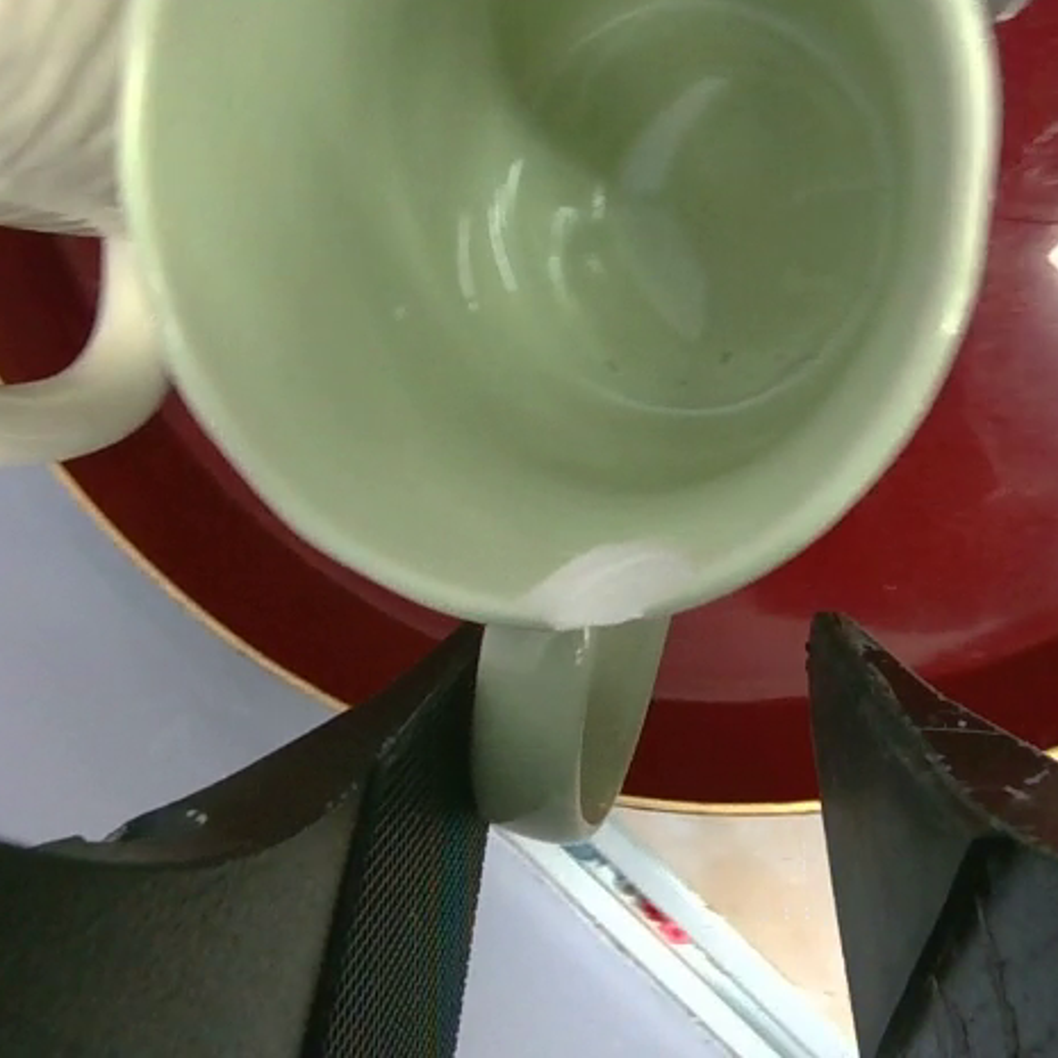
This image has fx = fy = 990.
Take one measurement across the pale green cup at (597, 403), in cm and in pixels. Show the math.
Real size ≈ 7.8 cm
Edge pixels: (189, 403), (929, 403)
Size in pixels = 929 - 189 = 740 px
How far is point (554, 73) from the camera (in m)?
0.15
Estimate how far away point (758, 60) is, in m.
0.15
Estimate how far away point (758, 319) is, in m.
0.16
